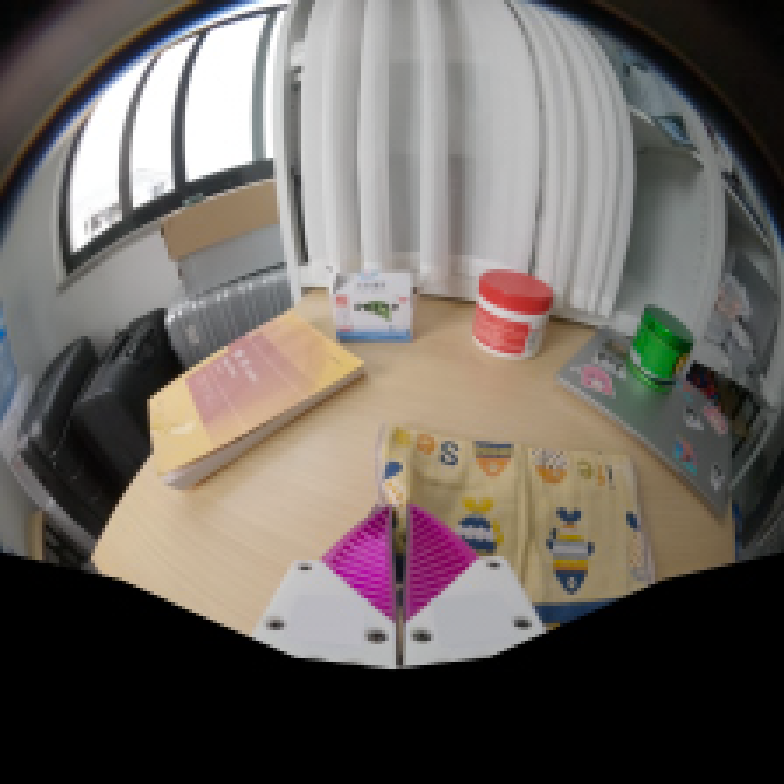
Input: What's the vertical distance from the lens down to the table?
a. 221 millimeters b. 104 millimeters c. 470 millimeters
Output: a
